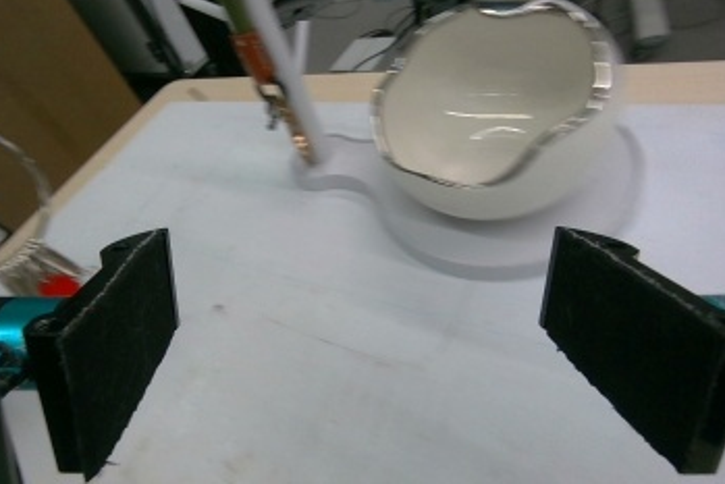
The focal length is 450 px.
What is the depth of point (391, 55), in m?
1.537
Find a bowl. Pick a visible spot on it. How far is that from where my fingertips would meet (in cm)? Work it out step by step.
Where the fingertips would meet: pixel (347, 268), depth: about 11.2 cm
Bowl: pixel (497, 102), depth: about 30.3 cm
Forward = object depth - fingertip depth = 30.3 - 11.2 = 19.1 cm
Right of the fingertips: about 11.7 cm
Down from the fingertips: about -9.8 cm
Straight-line distance = sqrt(forward^2 + right^2 + down^2) = sqrt(19.1^2 + 11.7^2 + (-9.8)^2) = 24.4 cm
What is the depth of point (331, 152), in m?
0.383
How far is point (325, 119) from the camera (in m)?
0.450
